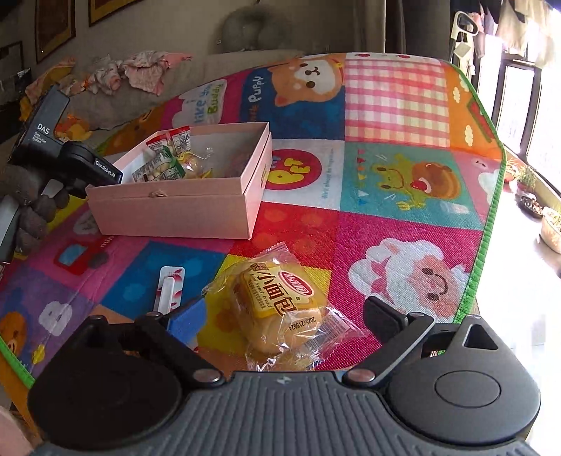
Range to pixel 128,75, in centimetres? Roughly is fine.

97 cm

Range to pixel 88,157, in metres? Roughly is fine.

0.20 m

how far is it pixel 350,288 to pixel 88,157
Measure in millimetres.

284 mm

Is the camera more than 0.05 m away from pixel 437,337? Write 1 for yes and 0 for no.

1

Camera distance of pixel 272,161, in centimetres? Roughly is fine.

41 cm

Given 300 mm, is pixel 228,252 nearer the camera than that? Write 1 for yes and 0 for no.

1

